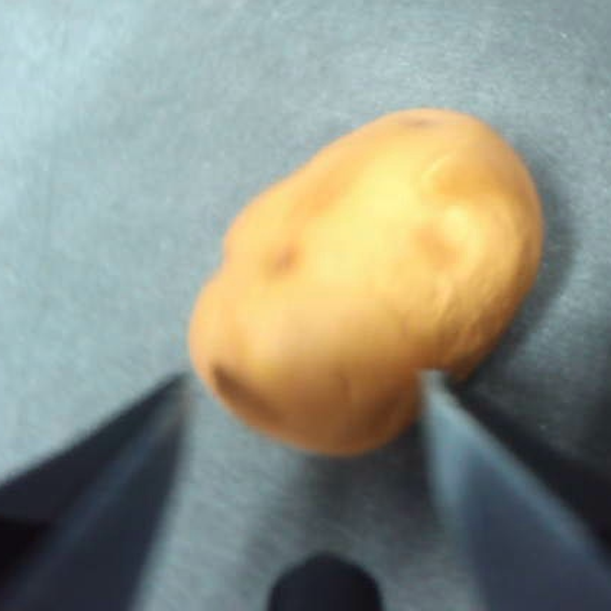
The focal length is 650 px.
Query: Can you estimate how wide the orange-brown potato @ (384, 264) actually is? I need it in millimeters. A rough figure will do. Write numbers in words.
Result: eighty-one millimetres
